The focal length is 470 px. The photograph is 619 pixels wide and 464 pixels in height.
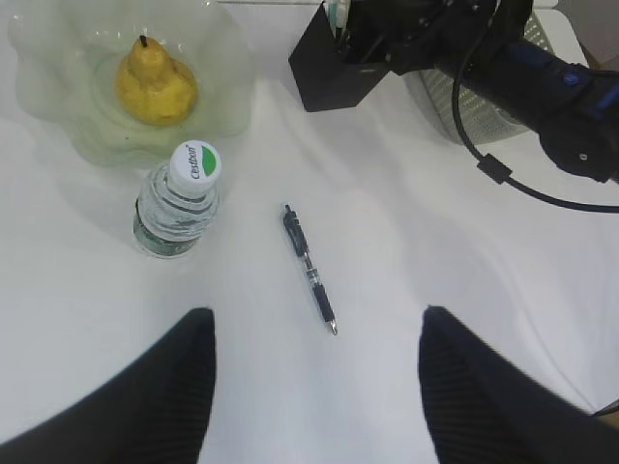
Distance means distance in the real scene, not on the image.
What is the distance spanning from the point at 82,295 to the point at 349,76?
1.105 feet

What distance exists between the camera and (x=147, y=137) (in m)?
0.482

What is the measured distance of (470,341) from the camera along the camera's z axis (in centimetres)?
9.9

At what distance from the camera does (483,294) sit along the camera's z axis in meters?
0.595

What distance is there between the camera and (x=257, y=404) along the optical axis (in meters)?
0.452

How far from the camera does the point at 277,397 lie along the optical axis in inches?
18.14

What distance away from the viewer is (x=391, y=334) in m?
0.529

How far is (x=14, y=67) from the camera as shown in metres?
0.453

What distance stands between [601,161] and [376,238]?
0.873ft

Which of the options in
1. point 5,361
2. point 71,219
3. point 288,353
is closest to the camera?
point 5,361

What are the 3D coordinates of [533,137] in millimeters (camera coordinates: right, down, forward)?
(333, -117, 717)

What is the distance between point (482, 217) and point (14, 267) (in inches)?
20.86

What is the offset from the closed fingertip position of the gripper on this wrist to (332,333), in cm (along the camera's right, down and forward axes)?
(2.0, 9.2, 38.1)

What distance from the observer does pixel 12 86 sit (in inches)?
17.62

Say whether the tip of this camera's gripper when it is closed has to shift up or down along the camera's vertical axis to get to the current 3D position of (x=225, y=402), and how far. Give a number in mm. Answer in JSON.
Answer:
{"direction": "down", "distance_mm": 141}

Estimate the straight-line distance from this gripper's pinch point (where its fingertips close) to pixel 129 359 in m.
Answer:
0.354

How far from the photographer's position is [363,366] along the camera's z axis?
19.87 inches

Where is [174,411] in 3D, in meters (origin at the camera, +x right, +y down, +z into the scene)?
(-0.025, 0.036, 0.088)

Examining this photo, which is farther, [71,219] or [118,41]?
[118,41]

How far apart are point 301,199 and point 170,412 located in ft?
1.482

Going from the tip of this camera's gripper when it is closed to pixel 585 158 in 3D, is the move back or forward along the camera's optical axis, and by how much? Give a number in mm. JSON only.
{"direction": "forward", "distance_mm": 218}

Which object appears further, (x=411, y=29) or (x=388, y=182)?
(x=388, y=182)

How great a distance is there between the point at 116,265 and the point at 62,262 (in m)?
0.044

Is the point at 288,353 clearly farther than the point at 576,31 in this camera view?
No

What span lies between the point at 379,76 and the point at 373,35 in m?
0.044

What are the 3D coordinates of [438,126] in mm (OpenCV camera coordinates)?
(174, -122, 648)

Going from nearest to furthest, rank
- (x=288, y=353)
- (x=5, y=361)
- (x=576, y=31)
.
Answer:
1. (x=5, y=361)
2. (x=288, y=353)
3. (x=576, y=31)
